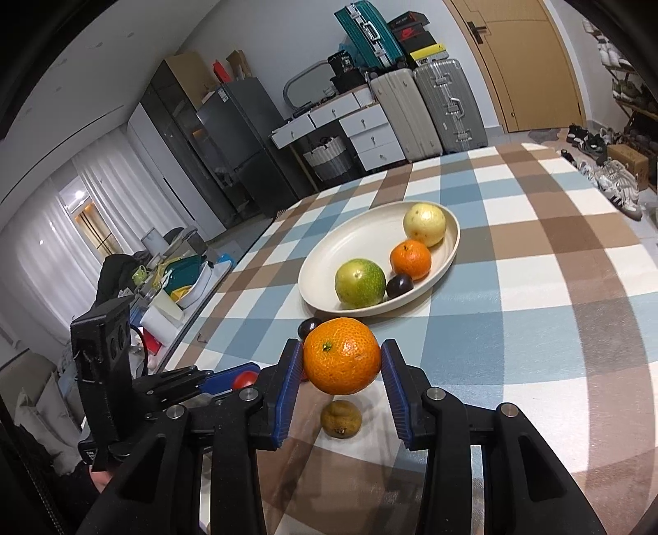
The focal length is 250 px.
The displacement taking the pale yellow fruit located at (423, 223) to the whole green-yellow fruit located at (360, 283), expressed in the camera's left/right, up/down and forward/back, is 7.6 centimeters to the left, 6.8 centimeters down and 3.3 centimeters back.
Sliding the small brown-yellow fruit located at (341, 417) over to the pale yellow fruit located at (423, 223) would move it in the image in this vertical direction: up.
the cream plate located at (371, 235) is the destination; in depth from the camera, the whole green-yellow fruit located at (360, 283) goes farther
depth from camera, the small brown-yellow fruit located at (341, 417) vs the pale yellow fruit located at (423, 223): closer
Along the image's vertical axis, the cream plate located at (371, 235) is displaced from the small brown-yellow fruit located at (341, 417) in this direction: up.
